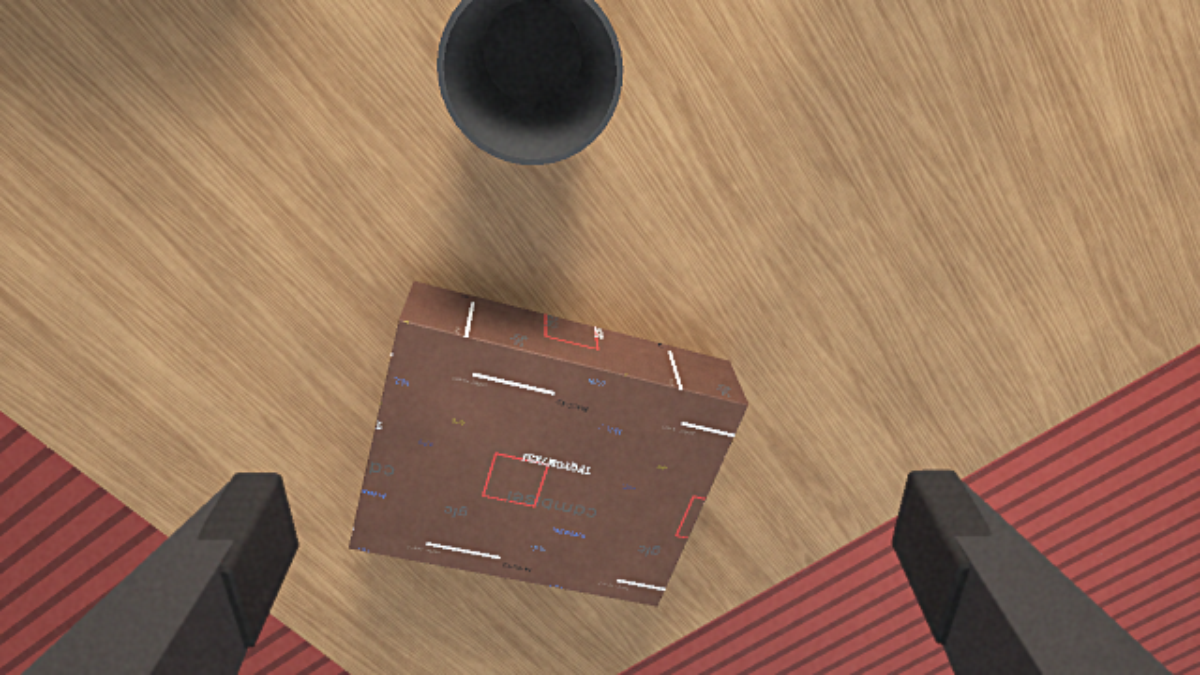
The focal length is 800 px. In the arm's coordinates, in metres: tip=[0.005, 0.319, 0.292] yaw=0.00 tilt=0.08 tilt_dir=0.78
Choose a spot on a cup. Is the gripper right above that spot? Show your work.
Cup: pixel (529, 75)
Where the gripper would land: (560, 114)
Gap right in the picture ≈ -0.016 m
Gap up in the picture ≈ 0.016 m
Picture right, in the arm's axes = (cos(yaw), sin(yaw)) = (cos(0.00), sin(0.00)) = (1.000, 0.000)
Picture up, in the arm's axes = (-sin(yaw), cos(yaw)) = (0.000, 1.000)
Move = gap right * picture right + gap up * picture up = -0.016 * (1.000, 0.000) + 0.016 * (0.000, 1.000) = (-0.016, 0.016) m
Target = tip + move = (0.005, 0.319) + (-0.016, 0.016) = (-0.011, 0.335) m
Length of the move = sqrt((-0.016)^2 + 0.016^2) = 0.023 m
Lined up (within 0.02 m)? 0.023 >= 0.02, so no
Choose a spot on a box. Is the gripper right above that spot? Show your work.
Box: pixel (542, 447)
Where the gripper would land: (560, 114)
Gap right in the picture ≈ -0.016 m
Gap up in the picture ≈ -0.192 m
Picture right, in the arm's axes = (cos(yaw), sin(yaw)) = (cos(0.00), sin(0.00)) = (1.000, 0.000)
Picture up, in the arm's axes = (-sin(yaw), cos(yaw)) = (0.000, 1.000)
Move = gap right * picture right + gap up * picture up = -0.016 * (1.000, 0.000) + (-0.192) * (0.000, 1.000) = (-0.016, -0.192) m
Target = tip + move = (0.005, 0.319) + (-0.016, -0.192) = (-0.011, 0.127) m
Length of the move = sqrt((-0.016)^2 + (-0.192)^2) = 0.193 m
Lined up (within 0.02 m)? 0.193 >= 0.02, so no
